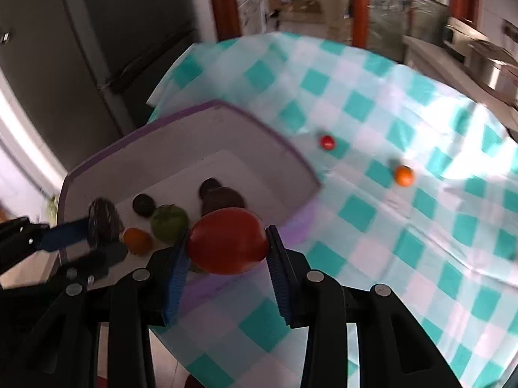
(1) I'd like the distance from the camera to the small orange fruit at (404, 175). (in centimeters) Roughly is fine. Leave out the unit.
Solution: 33
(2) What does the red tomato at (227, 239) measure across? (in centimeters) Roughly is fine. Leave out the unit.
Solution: 4
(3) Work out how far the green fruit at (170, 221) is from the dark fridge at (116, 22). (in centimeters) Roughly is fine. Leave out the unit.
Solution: 57
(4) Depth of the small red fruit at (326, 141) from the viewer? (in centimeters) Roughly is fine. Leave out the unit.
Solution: 42
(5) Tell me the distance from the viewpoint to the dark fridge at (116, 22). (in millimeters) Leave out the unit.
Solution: 478
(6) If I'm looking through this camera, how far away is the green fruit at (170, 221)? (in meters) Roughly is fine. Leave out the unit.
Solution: 0.30
